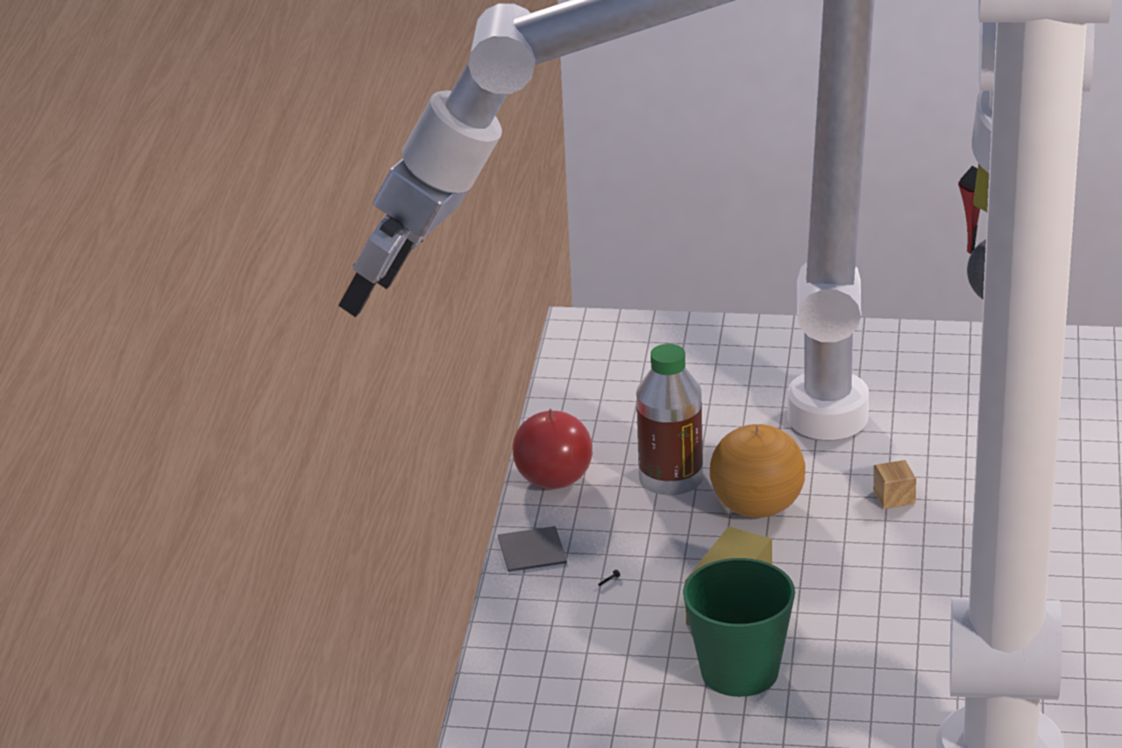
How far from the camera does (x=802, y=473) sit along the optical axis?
8.353ft

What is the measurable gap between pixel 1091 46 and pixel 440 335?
7.620ft

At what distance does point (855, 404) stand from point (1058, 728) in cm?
46.1

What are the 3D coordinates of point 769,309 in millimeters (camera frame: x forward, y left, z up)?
(3092, -216, 67)

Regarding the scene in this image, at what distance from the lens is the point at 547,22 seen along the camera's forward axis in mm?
2481

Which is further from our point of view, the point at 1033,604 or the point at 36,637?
the point at 36,637

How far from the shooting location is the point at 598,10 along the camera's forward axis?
2.47m

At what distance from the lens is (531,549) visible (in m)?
2.54

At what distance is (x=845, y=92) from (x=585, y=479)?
0.42 meters

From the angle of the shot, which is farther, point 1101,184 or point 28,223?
point 28,223

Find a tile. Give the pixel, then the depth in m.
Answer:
[532,548], 2.542 m

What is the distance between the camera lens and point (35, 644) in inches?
150.08

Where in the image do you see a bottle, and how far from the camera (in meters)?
(670,424), 2.561 meters

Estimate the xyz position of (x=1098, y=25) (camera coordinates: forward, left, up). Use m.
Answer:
(2.865, -0.517, 0.335)

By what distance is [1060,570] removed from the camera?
249.1 centimetres

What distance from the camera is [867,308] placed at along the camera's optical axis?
307.6cm

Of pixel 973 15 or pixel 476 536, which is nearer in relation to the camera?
pixel 973 15

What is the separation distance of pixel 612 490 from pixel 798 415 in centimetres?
18.5

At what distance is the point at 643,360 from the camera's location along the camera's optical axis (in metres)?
2.78
